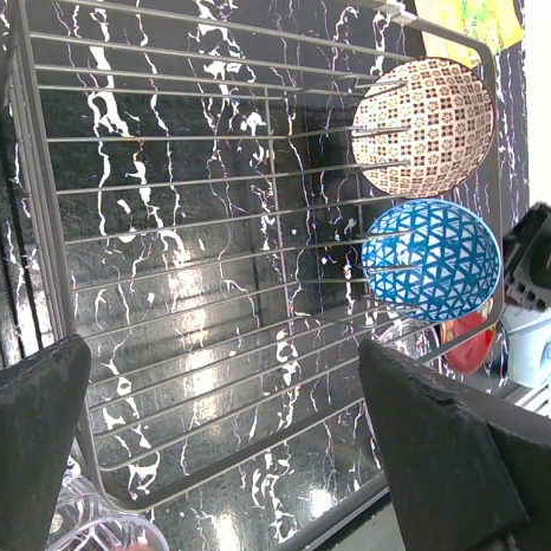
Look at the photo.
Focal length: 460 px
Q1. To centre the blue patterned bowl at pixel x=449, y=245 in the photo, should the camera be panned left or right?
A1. right

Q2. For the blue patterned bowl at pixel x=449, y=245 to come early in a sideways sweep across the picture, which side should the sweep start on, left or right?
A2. right

